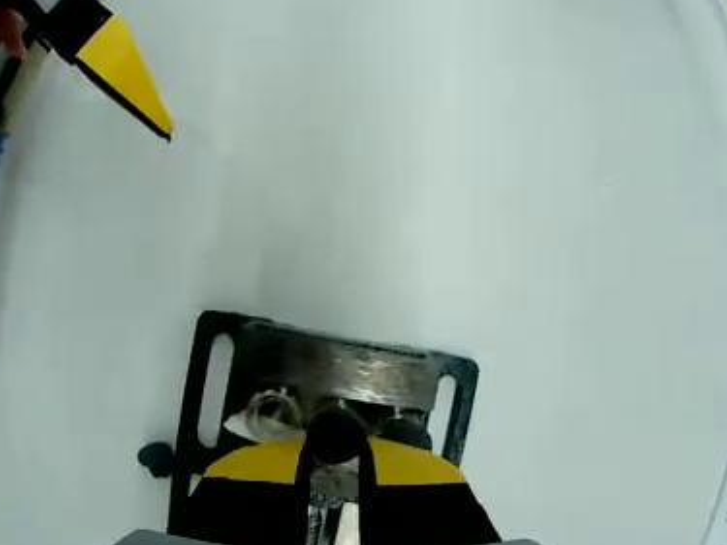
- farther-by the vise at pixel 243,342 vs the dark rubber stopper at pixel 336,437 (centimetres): 2.4
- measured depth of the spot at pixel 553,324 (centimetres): 20.6
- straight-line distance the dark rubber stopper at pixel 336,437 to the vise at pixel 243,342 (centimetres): 5.1
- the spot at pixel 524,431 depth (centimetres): 19.6
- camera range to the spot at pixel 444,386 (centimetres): 19.4
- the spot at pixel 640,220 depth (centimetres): 22.1
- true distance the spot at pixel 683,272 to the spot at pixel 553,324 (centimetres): 12.0
